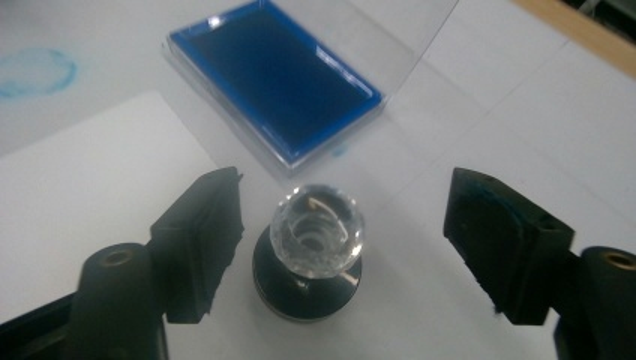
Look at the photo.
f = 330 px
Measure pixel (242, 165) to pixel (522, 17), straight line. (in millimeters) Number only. 315
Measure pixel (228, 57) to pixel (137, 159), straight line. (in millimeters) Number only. 91
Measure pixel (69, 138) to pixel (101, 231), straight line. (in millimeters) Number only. 67
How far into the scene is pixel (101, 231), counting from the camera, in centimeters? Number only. 17.1
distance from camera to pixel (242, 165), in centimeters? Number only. 20.1
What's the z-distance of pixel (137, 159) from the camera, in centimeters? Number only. 19.4
